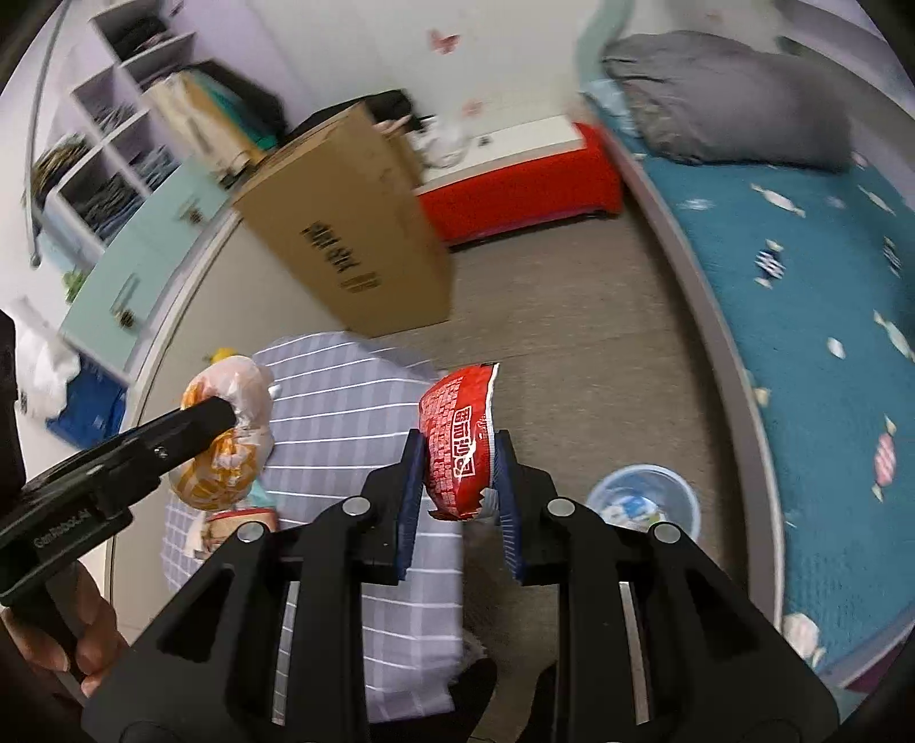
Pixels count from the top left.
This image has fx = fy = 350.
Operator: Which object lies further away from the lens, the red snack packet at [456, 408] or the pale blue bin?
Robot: pale blue bin
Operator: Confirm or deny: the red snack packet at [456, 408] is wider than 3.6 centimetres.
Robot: nope
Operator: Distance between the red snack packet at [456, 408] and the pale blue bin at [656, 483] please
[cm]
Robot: 74.2
